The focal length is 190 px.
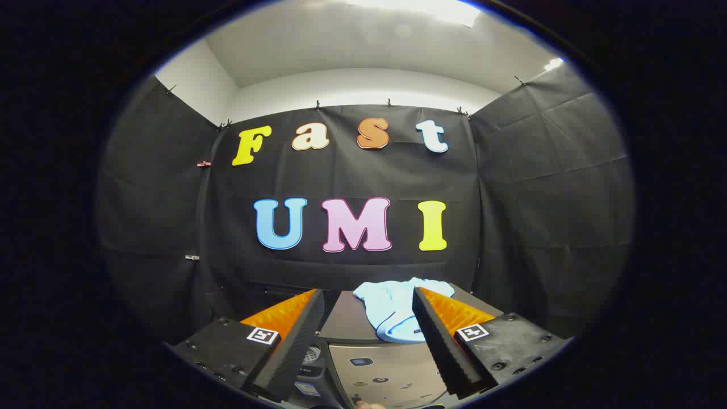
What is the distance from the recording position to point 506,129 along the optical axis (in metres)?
0.785

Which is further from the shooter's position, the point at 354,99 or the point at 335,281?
the point at 354,99

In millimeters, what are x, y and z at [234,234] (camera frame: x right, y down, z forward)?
(-809, 155, 915)

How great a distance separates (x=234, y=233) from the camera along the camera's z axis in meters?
0.916

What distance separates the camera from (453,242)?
3.131 ft

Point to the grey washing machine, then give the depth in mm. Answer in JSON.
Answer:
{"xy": [347, 317], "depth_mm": 346}

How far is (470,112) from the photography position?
1181 millimetres

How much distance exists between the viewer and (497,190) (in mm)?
889

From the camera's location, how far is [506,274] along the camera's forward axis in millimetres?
721

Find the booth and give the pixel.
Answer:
[539,198]

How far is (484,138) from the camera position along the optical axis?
0.983 meters

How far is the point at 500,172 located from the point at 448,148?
0.387 m

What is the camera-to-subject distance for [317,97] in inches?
47.18

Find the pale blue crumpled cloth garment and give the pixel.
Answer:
[397, 309]

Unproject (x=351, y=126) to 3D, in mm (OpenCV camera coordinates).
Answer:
(-108, -624, 1073)

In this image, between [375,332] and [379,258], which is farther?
[379,258]

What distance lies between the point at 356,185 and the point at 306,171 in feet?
1.009

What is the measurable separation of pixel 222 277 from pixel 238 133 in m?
1.210

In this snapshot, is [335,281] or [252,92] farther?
[252,92]

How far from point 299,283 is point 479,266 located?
3.369 feet
